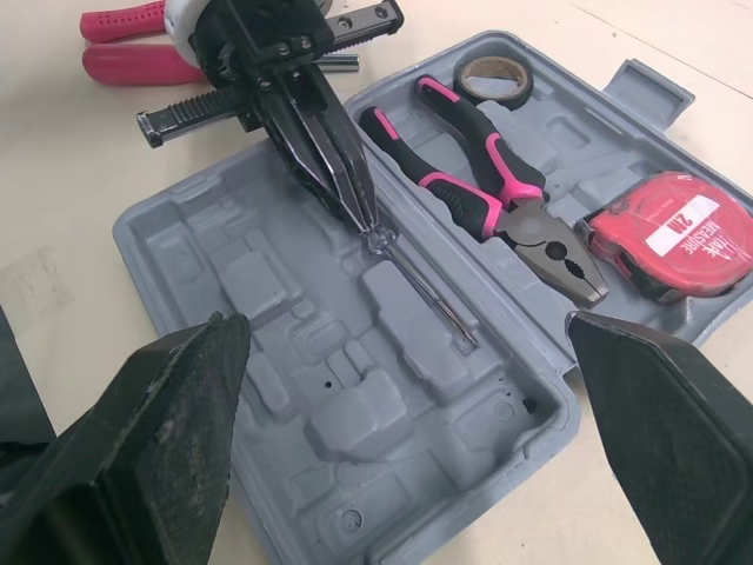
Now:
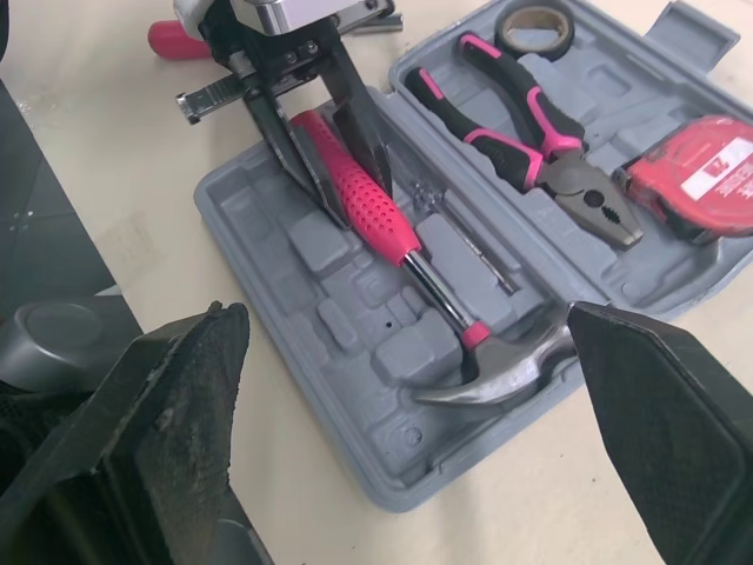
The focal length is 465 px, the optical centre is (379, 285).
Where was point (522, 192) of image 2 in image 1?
[481, 241]
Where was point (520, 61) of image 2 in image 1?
[479, 107]
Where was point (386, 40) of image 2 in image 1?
[339, 80]
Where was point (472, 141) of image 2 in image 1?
[427, 185]
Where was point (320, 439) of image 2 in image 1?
[239, 524]
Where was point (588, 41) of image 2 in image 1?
[547, 93]
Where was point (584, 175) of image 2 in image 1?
[545, 226]
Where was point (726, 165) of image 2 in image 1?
[689, 221]
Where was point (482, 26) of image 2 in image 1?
[441, 71]
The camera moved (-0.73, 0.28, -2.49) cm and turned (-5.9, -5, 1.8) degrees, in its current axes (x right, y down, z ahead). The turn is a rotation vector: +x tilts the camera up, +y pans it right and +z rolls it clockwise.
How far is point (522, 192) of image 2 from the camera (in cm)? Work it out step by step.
In image 1: (481, 241)
Lens distortion: small
With the camera's turn undone = (481, 241) rotated by (5.9, 5, -1.8) degrees = (524, 186)
Shift in y = 186 - 192 = -6 px, too small to triangulate
Estimated depth: about 22.9 cm
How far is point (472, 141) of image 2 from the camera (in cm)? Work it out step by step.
In image 1: (427, 185)
Lens distortion: small
With the camera's turn undone = (427, 185) rotated by (5.9, 5, -1.8) degrees = (466, 130)
Shift in y = 130 - 141 = -11 px
Pixels from centre = 130 - 285 = -155 px
Depth = (focal length * move down - pixels from centre * move ahead) / shift = (465 * 0.28 - (-155) * (-2.49)) / (-11) = (130.2 - 385.95) / (-11) = -255.75 / (-11) = 23.2 cm
